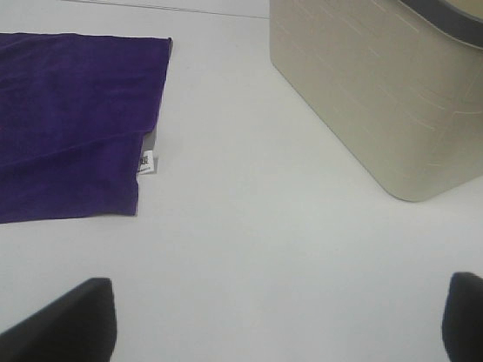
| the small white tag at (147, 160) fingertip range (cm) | 38 |
